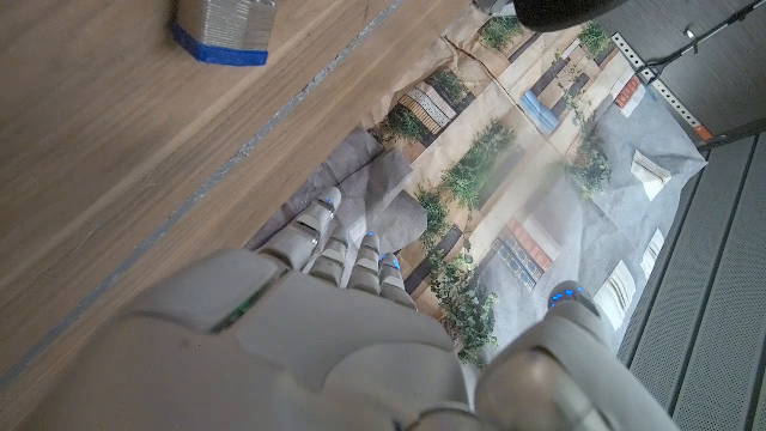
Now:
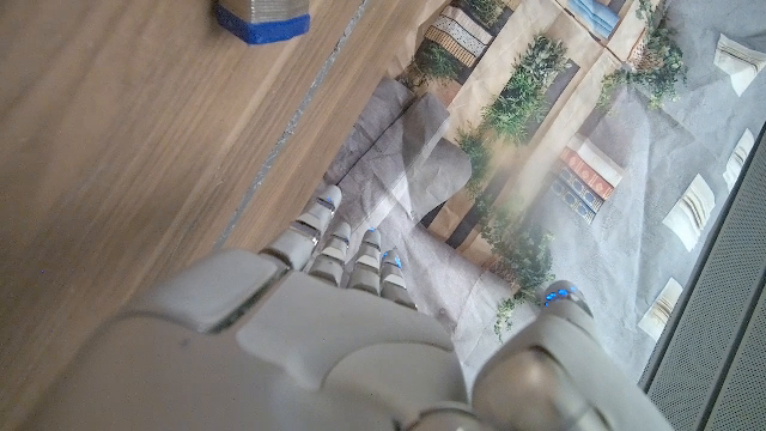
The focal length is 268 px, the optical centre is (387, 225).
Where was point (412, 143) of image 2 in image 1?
[375, 189]
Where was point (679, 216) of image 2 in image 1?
[606, 295]
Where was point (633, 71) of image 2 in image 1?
[570, 164]
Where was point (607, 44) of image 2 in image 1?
[549, 139]
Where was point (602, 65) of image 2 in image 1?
[545, 154]
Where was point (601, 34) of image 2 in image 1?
[545, 130]
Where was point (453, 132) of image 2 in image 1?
[413, 186]
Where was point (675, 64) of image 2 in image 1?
[602, 165]
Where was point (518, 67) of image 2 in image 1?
[476, 143]
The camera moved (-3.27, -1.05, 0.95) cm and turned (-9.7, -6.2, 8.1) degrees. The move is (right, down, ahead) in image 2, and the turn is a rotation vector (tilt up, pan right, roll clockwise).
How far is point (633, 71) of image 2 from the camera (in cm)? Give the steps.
Same point in image 1: (570, 164)
Lens distortion: small, but non-square pixels can throw off triangulation
Estimated depth ~ 59.6 cm
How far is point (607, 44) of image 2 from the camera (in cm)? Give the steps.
Same point in image 1: (549, 139)
Lens distortion: small, but non-square pixels can throw off triangulation
Estimated depth ~ 59.4 cm
